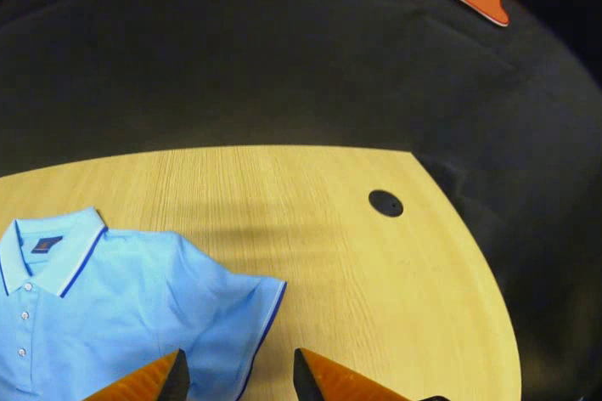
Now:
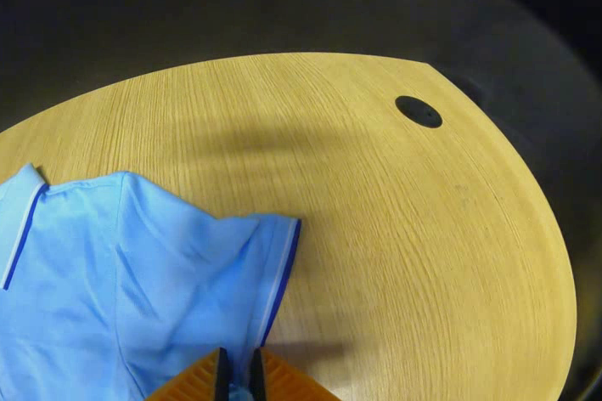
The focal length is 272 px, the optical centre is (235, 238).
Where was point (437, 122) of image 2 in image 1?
[399, 212]
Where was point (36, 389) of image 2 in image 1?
[74, 375]
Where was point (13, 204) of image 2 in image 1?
[77, 236]
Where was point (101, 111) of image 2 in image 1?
[151, 176]
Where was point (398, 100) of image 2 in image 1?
[371, 194]
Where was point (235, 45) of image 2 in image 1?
[258, 138]
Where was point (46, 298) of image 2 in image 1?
[100, 308]
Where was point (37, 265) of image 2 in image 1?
[95, 284]
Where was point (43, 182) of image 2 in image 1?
[104, 224]
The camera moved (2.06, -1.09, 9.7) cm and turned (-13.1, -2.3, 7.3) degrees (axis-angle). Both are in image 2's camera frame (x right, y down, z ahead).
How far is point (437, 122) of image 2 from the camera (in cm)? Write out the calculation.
Same point in image 1: (399, 212)
Lens distortion: too large to triangulate
Estimated depth ~ 19.1 cm
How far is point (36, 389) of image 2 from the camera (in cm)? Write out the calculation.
Same point in image 1: (74, 375)
Lens distortion: too large to triangulate
Estimated depth ~ 12.7 cm
